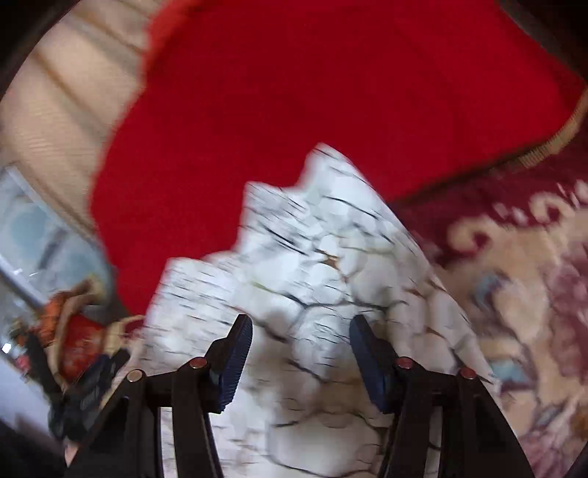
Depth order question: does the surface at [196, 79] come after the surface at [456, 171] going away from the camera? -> Yes
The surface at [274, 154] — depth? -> Approx. 10.8 in
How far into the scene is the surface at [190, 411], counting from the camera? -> Approx. 2.0 in
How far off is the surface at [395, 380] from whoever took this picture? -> Approx. 2.6 in
